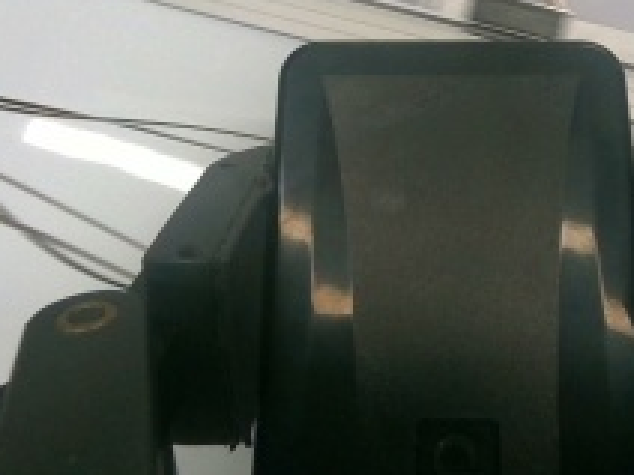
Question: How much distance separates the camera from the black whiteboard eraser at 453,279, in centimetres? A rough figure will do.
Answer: I'd estimate 8 cm.

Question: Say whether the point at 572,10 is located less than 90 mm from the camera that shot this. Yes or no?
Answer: no

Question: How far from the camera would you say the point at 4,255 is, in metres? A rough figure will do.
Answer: Depth: 0.12 m.

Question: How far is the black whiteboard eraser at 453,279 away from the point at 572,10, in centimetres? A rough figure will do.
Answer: The distance is about 8 cm.

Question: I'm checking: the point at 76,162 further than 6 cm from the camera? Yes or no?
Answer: yes

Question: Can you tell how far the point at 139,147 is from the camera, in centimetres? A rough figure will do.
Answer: Estimated at 13 cm.

